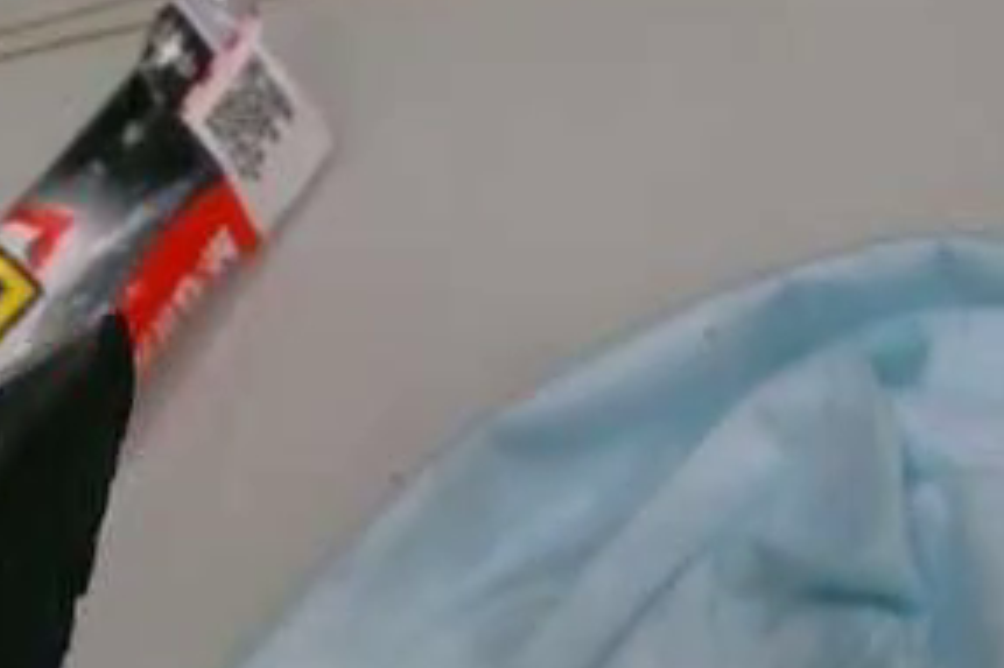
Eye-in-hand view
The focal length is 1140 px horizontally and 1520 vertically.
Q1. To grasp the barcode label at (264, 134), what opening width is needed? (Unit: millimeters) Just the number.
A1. 21

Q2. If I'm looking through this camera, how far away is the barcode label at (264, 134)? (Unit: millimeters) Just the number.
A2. 229

